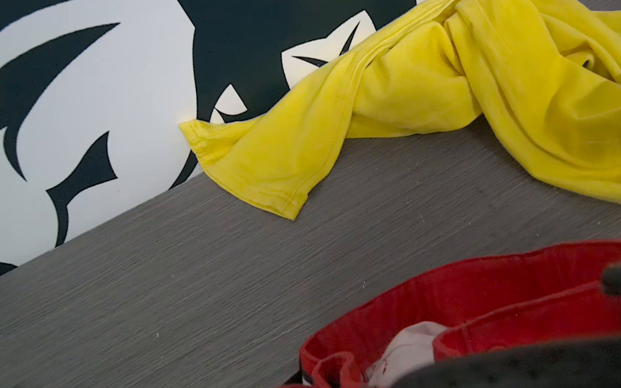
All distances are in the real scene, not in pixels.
Operator: What is the direct line distance between point (427, 161) and point (178, 216)? A rough figure will do.
Robot: 29 cm
Operator: Estimate the camera's range to point (260, 283). A rough figure will do.
Robot: 36 cm
Operator: Estimate the camera's range to point (331, 65). A rough figure will do.
Robot: 39 cm
Operator: depth of point (427, 161)
A rough figure will do.
Robot: 36 cm
Operator: ok so point (241, 42) and point (376, 264), which one is further away from the camera in this shot
Robot: point (241, 42)
Operator: the depth at point (545, 40)? A rough figure will do.
Robot: 29 cm
Operator: How far does point (178, 216) lie from the point of view of this shot? A rough figure will do.
Robot: 44 cm
Operator: Work out how far point (376, 264) is from point (545, 40). A rough figure will do.
Robot: 25 cm
